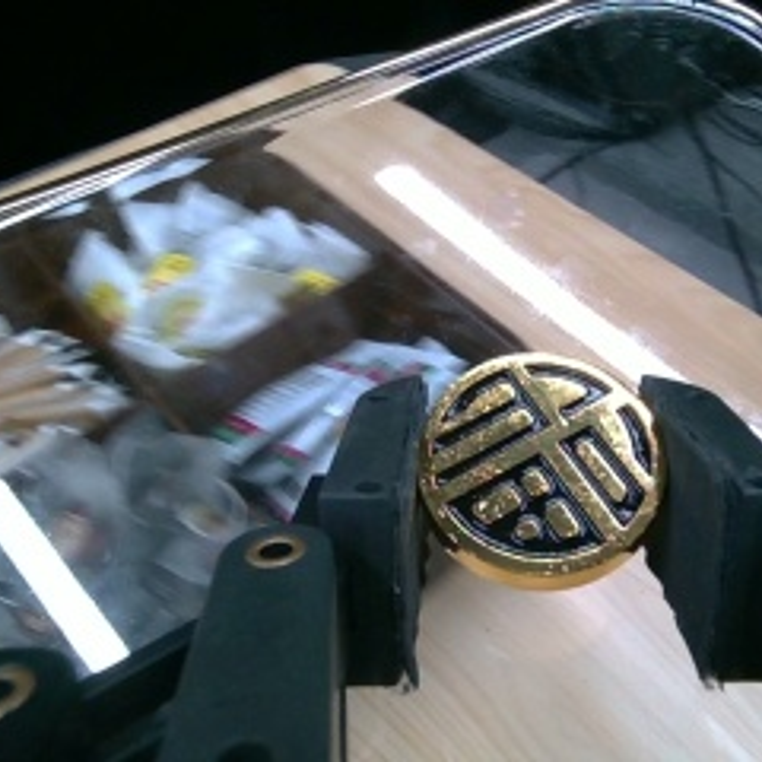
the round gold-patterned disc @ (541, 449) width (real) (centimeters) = 3
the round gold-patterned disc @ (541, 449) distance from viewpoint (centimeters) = 9
